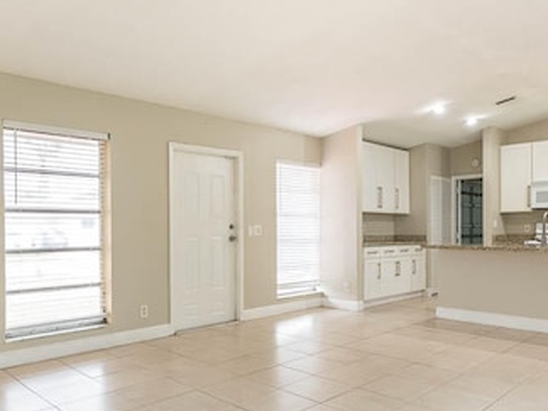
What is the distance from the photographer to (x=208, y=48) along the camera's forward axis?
3.98 metres

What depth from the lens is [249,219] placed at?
6092 mm

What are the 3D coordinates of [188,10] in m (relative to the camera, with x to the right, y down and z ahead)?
(-0.58, -1.34, 3.39)

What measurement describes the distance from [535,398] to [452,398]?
0.58 m

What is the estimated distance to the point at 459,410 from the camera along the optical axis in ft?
9.71

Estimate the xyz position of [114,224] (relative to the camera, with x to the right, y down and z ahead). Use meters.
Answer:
(-1.60, 0.20, 4.81)

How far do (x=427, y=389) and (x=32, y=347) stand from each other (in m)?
3.42

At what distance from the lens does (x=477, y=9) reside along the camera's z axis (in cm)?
342

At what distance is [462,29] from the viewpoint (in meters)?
3.77

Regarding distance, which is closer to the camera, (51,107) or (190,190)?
(51,107)

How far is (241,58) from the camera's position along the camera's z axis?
422 centimetres

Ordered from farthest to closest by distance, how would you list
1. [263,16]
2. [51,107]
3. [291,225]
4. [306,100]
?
[291,225] > [306,100] > [51,107] > [263,16]

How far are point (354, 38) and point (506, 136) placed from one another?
505 centimetres

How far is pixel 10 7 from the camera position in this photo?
10.7 feet

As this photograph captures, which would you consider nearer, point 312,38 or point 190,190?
point 312,38

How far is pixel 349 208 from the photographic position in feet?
22.0

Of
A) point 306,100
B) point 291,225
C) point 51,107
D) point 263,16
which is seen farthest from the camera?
point 291,225

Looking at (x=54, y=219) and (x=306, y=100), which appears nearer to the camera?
(x=54, y=219)

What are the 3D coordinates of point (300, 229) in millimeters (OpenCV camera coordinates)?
(391, 358, 6848)

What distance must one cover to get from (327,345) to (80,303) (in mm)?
2474

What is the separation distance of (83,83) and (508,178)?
246 inches

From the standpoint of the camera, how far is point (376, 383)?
351 centimetres

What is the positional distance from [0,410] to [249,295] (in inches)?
128
